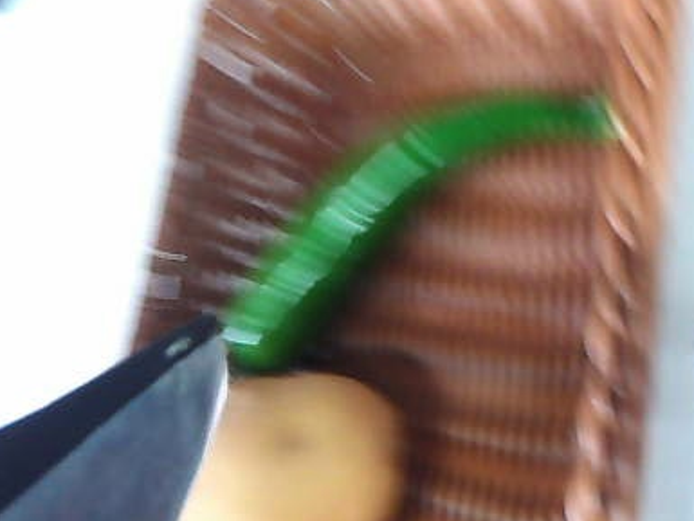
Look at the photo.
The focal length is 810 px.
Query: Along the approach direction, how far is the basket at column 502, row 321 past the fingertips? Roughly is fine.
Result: Around 13 centimetres.
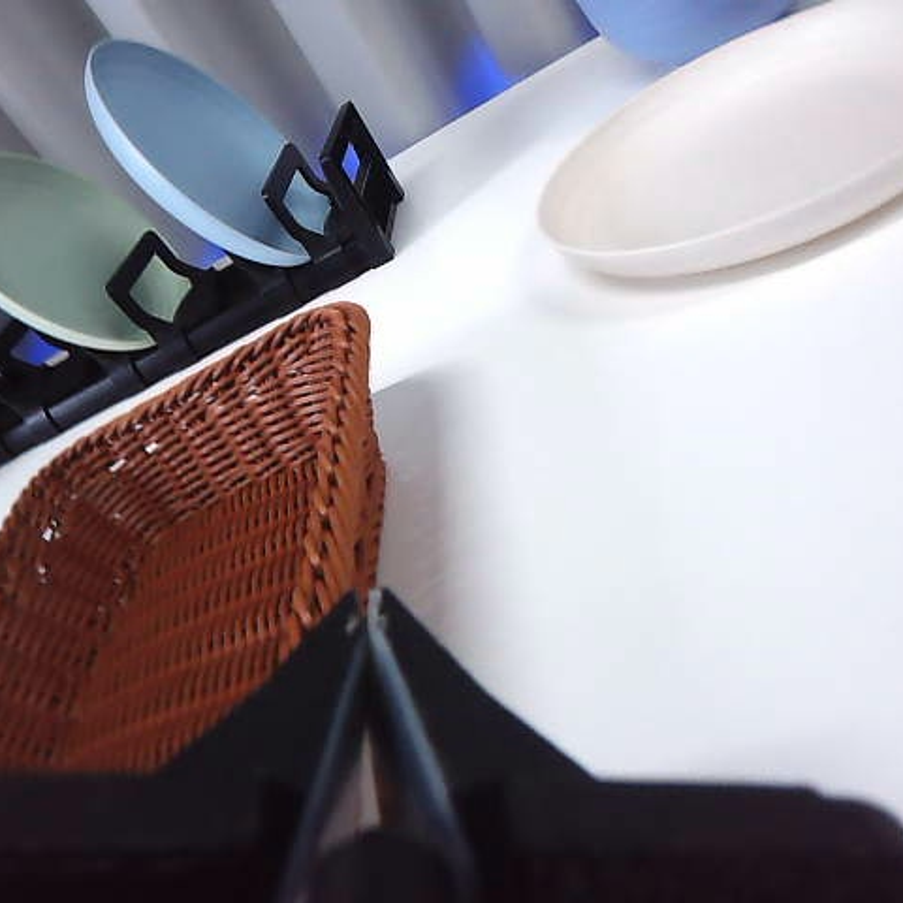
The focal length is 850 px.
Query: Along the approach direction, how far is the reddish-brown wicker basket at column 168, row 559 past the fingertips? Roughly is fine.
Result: Around 25 centimetres.
